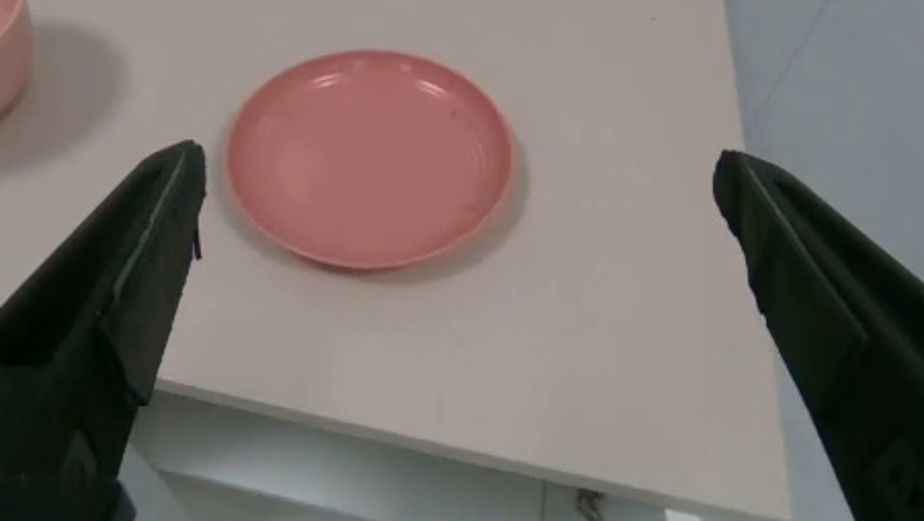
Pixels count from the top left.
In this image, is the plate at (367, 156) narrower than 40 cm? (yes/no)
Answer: yes
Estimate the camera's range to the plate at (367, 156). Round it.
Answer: The depth is 45 cm.
